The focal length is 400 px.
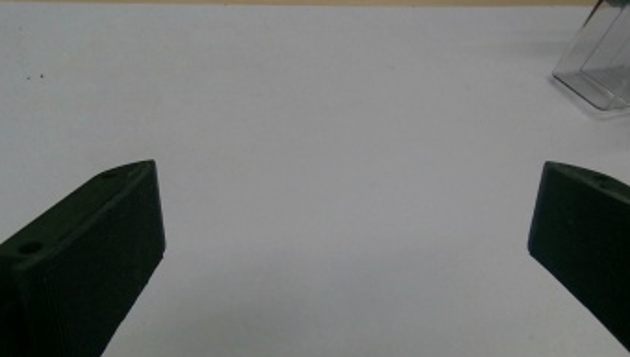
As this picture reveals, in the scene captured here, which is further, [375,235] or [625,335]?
[375,235]

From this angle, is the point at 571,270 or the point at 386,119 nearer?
the point at 571,270

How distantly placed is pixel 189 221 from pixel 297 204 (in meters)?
0.058

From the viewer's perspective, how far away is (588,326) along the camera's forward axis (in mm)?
203

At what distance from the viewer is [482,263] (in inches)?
8.64

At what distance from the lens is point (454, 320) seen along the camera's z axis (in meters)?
0.194

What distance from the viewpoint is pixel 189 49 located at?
315 millimetres

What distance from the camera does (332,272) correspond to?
20.1 cm

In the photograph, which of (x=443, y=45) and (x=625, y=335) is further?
(x=443, y=45)

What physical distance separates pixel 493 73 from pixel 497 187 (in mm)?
152

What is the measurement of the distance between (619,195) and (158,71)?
0.286m

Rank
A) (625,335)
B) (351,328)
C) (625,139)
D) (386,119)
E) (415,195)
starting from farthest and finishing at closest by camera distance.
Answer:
(625,139) > (386,119) > (415,195) > (351,328) > (625,335)

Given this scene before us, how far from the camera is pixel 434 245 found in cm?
22.3

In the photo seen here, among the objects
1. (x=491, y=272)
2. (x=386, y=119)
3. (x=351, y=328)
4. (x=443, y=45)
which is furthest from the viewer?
(x=443, y=45)

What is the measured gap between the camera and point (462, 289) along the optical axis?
20.6 cm

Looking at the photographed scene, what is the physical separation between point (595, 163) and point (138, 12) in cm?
38.7

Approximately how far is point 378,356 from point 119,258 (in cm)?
13.6

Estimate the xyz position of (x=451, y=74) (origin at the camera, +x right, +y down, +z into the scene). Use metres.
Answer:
(0.119, -0.091, 0.349)

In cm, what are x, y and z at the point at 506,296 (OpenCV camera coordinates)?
(10.0, 6.2, 20.7)

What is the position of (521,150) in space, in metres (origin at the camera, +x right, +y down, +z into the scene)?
(0.152, -0.021, 0.292)

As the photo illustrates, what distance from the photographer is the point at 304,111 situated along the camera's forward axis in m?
0.284

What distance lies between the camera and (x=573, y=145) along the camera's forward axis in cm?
30.8

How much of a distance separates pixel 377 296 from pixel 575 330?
103 millimetres
